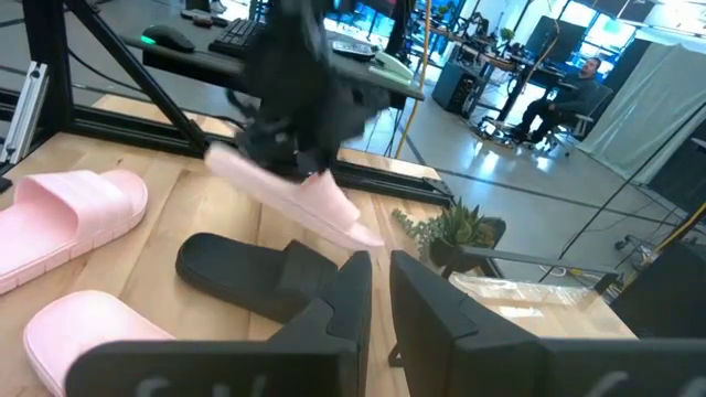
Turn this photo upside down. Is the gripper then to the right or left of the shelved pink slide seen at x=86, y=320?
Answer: left
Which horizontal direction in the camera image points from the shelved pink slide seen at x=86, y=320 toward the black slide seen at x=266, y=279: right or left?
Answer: right
